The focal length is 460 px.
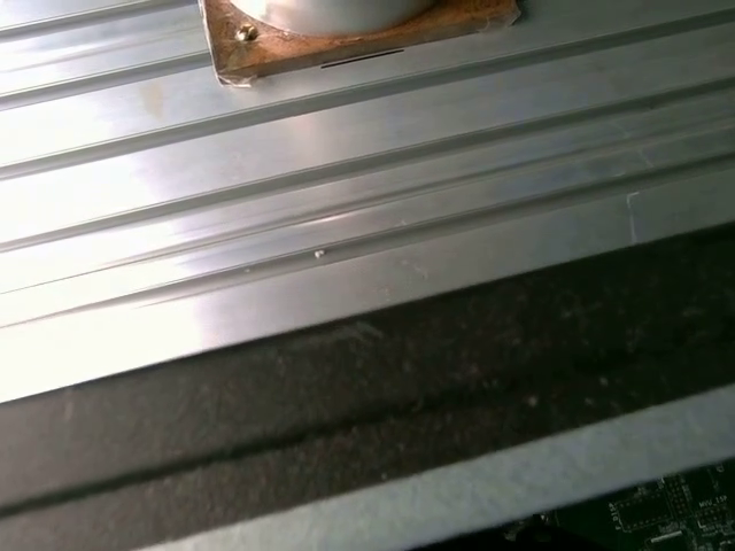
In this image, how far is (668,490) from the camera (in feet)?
0.572

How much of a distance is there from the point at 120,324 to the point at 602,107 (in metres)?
0.261

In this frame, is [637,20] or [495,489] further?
[637,20]

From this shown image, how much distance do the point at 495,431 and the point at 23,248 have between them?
0.835 ft

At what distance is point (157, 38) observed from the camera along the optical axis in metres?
0.241

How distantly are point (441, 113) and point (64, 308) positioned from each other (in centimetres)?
20.6

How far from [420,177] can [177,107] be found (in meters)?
0.130

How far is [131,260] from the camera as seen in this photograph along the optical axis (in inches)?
8.50

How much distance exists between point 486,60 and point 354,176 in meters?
0.095

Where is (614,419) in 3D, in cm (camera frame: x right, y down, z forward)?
(2.0, 1.1, 3.6)

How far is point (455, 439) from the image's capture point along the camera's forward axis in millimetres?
36

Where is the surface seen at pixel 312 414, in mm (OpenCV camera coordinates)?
(-4, 10, 35)

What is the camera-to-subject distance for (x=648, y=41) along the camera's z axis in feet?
0.783

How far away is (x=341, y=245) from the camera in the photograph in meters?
0.218

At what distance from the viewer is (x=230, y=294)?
0.701 feet

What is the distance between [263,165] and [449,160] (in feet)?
0.303

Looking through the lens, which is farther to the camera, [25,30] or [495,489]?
[25,30]

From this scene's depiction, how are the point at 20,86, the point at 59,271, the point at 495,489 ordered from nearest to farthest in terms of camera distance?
the point at 495,489 < the point at 59,271 < the point at 20,86

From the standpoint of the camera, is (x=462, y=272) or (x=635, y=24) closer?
(x=462, y=272)

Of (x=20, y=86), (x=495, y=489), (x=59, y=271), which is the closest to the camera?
(x=495, y=489)

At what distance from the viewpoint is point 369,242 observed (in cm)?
21.8

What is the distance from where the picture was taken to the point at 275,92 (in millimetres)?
232

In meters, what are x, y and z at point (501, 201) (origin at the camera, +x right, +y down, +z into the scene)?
(0.065, -0.039, 0.221)
